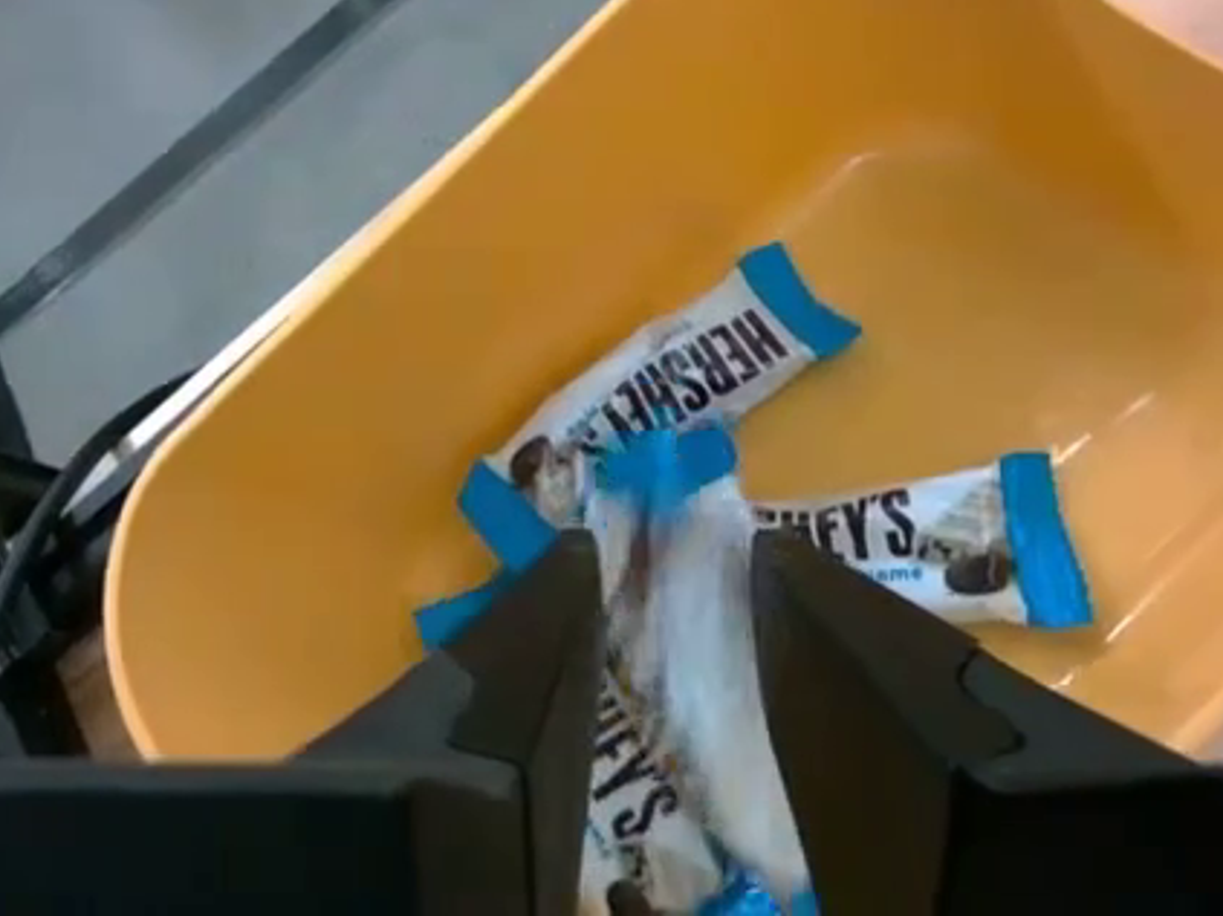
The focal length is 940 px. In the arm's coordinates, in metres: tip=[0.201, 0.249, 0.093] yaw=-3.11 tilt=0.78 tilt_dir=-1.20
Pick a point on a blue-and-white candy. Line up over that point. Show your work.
Blue-and-white candy: pixel (654, 657)
Spot straight below the gripper: (781, 652)
Gap right in the image ≈ -0.021 m
Gap up in the image ≈ -0.002 m
Image right, in the arm's axes = (cos(yaw), sin(yaw)) = (cos(-3.11), sin(-3.11)) = (-1.000, -0.032)
Image up, in the arm's axes = (-sin(yaw), cos(yaw)) = (0.032, -1.000)
Move = gap right · image right + gap up · image up = -0.021 · (-1.000, -0.032) + (-0.002) · (0.032, -1.000) = (0.021, 0.003) m
Target = tip + move = (0.201, 0.249) + (0.021, 0.003) = (0.222, 0.252) m
Length of the move = √(0.021² + 0.003²) = 0.021 m
Lined up to begin with (within 0.02 m)? 0.021 ≥ 0.02, so no
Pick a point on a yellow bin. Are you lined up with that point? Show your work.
Yellow bin: pixel (524, 252)
Spot straight below the gripper: (781, 652)
Gap right in the image ≈ -0.036 m
Gap up in the image ≈ 0.070 m
Image right, in the arm's axes = (cos(yaw), sin(yaw)) = (cos(-3.11), sin(-3.11)) = (-1.000, -0.032)
Image up, in the arm's axes = (-sin(yaw), cos(yaw)) = (0.032, -1.000)
Move = gap right · image right + gap up · image up = -0.036 · (-1.000, -0.032) + 0.070 · (0.032, -1.000) = (0.038, -0.069) m
Target = tip + move = (0.201, 0.249) + (0.038, -0.069) = (0.239, 0.180) m
Length of the move = √(0.038² + (-0.069)²) = 0.079 m
Lined up (within 0.02 m)? 0.079 ≥ 0.02, so no
